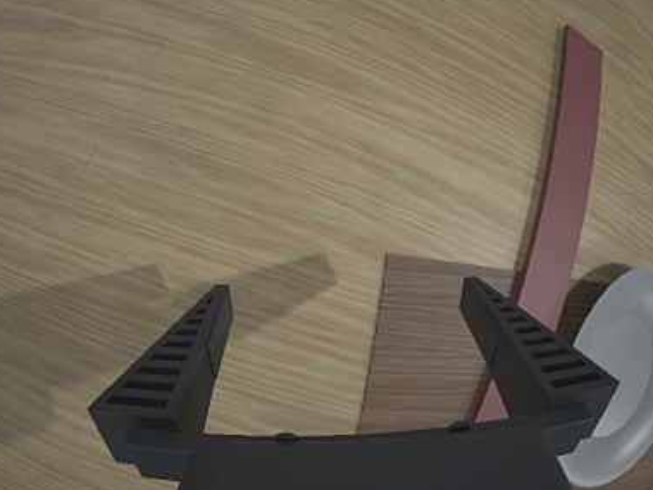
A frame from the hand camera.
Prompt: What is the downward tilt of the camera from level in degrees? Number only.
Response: 78

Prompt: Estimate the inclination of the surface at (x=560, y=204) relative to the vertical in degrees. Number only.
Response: 90

